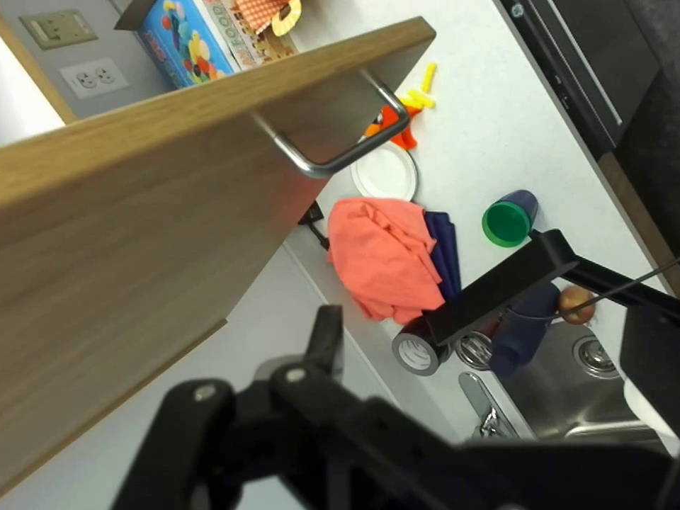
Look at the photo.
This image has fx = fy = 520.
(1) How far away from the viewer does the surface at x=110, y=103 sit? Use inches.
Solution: About 41.5 inches.
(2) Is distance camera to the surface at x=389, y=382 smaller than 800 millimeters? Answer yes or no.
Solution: No.
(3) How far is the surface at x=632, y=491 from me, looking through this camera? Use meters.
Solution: About 0.081 meters.
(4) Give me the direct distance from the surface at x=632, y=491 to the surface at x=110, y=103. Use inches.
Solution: About 44.9 inches.
